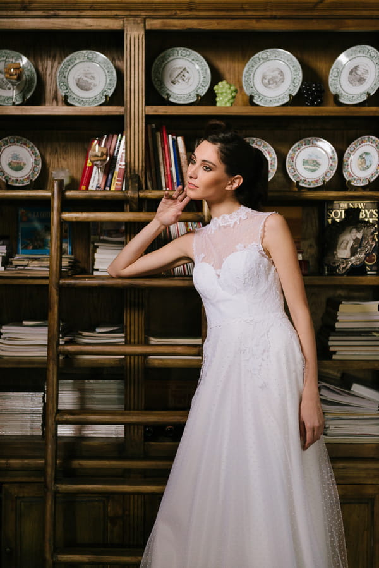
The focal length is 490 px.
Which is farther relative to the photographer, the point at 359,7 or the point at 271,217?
the point at 359,7

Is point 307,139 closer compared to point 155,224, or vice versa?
point 155,224

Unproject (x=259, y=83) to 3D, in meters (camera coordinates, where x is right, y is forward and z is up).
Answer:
(0.31, 2.18, 0.90)

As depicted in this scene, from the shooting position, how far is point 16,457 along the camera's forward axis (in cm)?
205

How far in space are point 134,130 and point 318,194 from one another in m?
0.82

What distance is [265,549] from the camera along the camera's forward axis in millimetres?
1409

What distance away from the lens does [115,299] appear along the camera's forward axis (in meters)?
2.35

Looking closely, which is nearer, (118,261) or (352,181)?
(118,261)

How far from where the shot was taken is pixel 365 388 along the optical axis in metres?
2.14

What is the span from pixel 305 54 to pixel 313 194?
778 millimetres

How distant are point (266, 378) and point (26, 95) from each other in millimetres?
1642

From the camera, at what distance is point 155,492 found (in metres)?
1.86

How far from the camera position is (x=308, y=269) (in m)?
2.33

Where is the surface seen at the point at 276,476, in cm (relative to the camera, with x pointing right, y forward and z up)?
(26, 145, -57)

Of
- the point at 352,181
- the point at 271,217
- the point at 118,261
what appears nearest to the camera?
the point at 271,217

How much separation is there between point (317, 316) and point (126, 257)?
3.39ft

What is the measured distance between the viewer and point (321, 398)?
83.2 inches

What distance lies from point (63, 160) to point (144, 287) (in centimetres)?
86

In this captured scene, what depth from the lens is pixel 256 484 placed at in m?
1.46

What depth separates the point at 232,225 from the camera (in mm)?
1662

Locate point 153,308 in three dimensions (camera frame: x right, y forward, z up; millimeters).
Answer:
(-171, 2332, -115)

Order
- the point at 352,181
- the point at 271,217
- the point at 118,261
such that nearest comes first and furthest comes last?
the point at 271,217, the point at 118,261, the point at 352,181

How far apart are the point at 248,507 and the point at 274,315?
1.92ft
